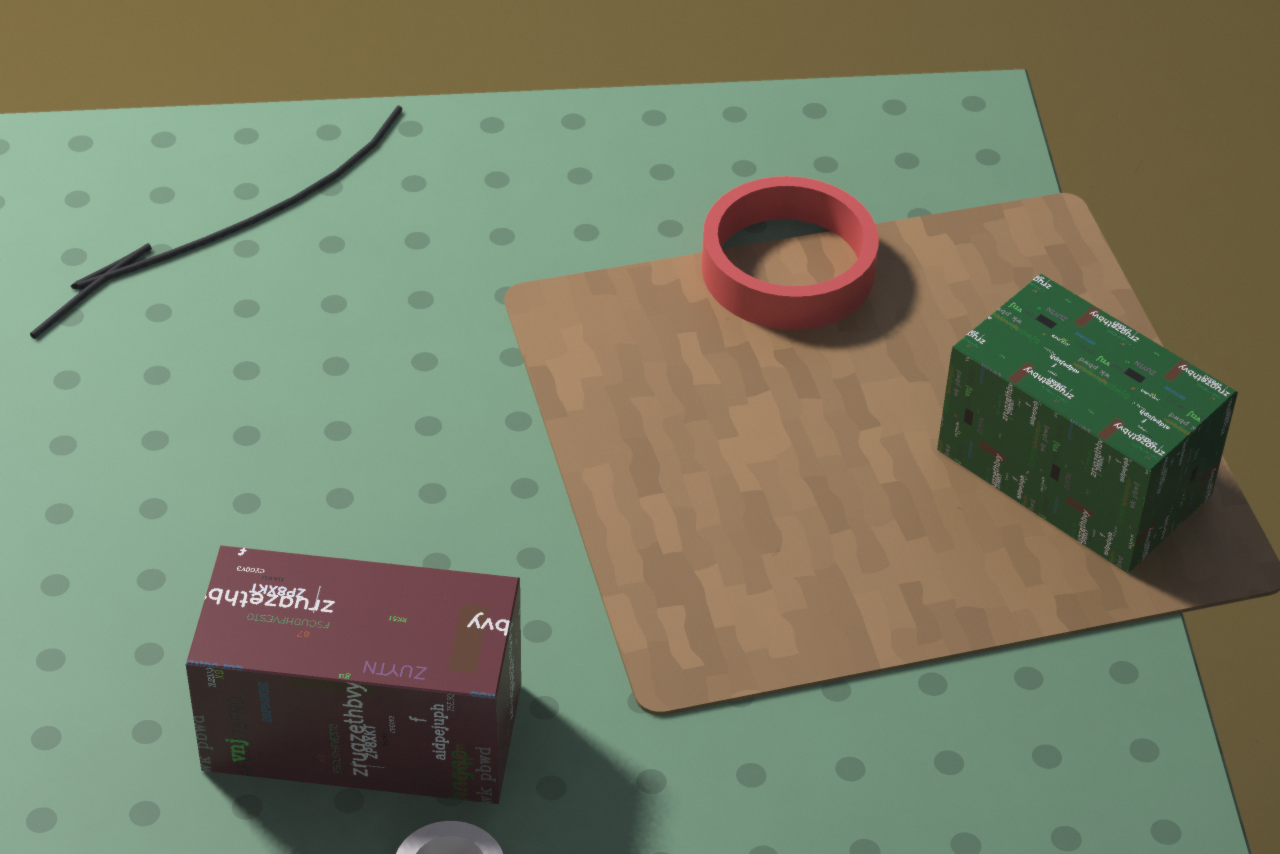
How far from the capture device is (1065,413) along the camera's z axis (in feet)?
4.392

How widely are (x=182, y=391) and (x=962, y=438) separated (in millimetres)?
389

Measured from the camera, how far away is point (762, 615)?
134.7 centimetres

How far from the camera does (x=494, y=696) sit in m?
1.217

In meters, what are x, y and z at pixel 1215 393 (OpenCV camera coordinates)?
(0.270, -0.016, 1.350)

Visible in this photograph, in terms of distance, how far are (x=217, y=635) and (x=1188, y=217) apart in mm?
1508

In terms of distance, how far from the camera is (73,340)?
1464 mm

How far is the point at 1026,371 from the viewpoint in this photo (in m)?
1.357

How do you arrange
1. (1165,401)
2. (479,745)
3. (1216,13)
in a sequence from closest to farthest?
(479,745)
(1165,401)
(1216,13)

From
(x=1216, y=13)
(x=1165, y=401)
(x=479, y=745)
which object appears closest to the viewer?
(x=479, y=745)

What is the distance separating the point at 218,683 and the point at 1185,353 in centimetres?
138.1

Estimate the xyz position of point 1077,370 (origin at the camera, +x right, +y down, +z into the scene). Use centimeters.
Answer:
(20.6, -2.7, 135.8)

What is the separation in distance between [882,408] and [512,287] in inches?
8.07

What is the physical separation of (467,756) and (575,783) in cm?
5.9

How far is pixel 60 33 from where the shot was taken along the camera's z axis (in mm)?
2698

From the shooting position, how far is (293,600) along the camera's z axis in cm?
125.1

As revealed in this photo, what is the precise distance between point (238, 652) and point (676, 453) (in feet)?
0.914

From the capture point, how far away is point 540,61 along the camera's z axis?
268.6 centimetres

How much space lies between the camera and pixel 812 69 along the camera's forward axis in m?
2.687

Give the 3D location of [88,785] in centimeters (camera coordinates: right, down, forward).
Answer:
(-24.4, 15.9, 127.6)

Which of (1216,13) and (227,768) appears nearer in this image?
(227,768)
